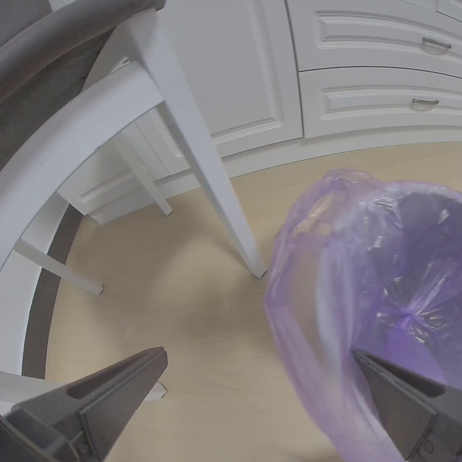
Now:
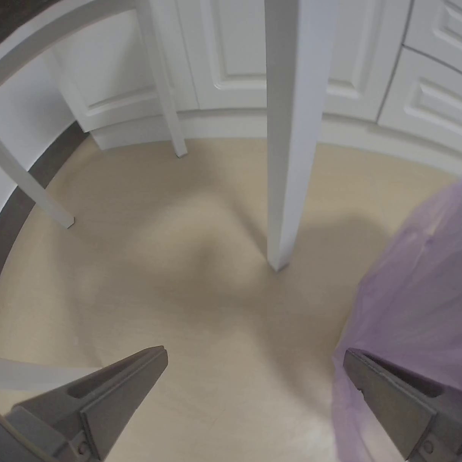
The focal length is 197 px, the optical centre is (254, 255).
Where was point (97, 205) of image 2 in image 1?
[117, 270]
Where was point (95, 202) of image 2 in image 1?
[114, 269]
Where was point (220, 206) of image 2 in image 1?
[209, 245]
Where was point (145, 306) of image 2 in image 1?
[179, 329]
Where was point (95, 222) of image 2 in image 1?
[120, 284]
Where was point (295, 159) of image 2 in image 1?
[232, 220]
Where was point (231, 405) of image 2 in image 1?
[255, 377]
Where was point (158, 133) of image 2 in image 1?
[144, 200]
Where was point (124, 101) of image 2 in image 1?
[110, 185]
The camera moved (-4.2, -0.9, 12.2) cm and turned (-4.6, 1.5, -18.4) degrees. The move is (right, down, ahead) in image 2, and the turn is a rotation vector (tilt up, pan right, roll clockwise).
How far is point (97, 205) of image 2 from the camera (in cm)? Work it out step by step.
In image 1: (117, 270)
Lens distortion: too large to triangulate
Depth ~ 38.4 cm
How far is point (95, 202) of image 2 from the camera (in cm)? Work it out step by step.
In image 1: (114, 269)
Lens distortion: too large to triangulate
Depth ~ 39.0 cm
